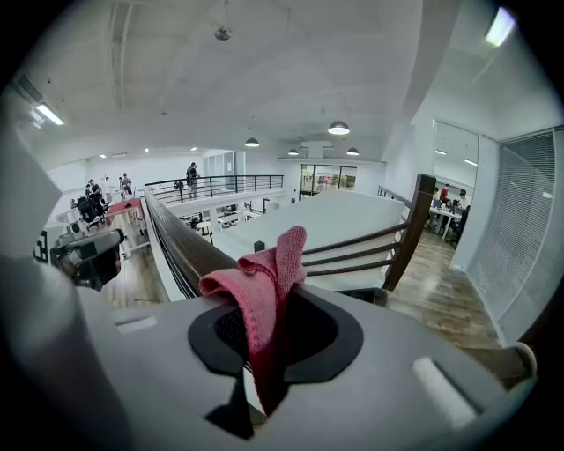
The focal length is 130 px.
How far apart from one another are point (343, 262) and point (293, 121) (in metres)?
4.730

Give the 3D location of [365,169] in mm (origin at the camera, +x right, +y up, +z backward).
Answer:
(3689, 2252, -5066)

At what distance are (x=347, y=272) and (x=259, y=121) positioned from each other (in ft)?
16.822

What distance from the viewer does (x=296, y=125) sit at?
4254 millimetres

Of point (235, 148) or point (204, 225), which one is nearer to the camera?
point (235, 148)

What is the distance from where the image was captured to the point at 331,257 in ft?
4.660

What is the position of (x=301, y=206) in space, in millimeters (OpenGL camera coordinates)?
(239, 166, -1538)

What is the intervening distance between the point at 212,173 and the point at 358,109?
24.629ft

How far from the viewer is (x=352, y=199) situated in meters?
1.174

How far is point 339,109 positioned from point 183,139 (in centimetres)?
478.7

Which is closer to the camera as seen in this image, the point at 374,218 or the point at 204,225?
the point at 374,218

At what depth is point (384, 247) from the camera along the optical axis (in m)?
1.044

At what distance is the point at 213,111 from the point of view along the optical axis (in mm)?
3182

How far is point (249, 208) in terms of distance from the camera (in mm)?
10133

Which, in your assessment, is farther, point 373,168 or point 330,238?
point 373,168

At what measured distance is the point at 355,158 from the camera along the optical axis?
4.854 meters

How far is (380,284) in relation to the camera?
1099mm
